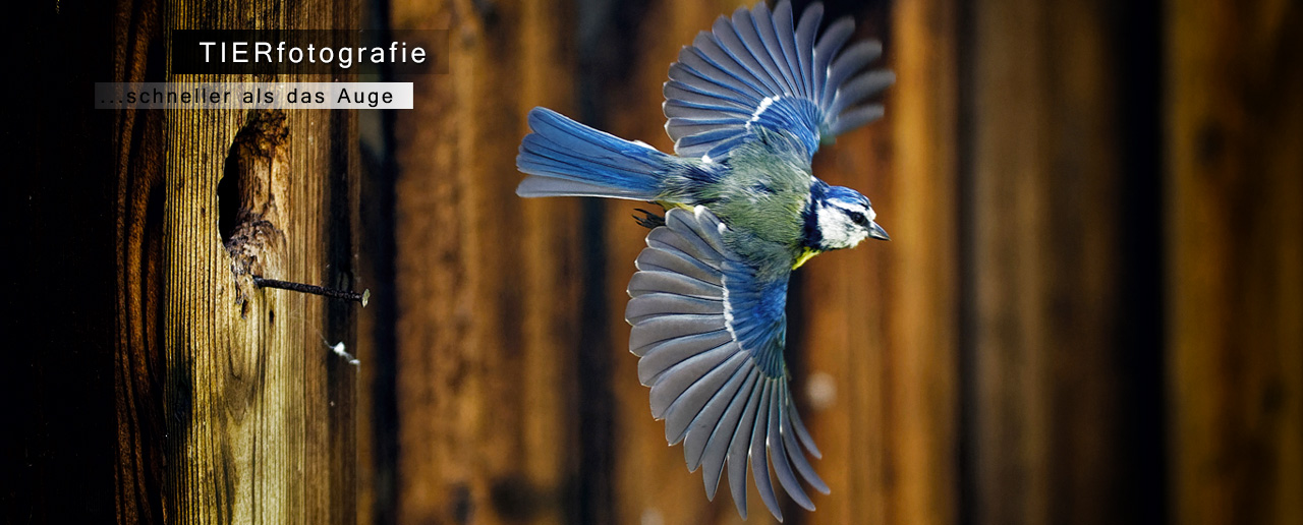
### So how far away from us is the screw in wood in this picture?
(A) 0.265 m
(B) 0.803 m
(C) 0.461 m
A

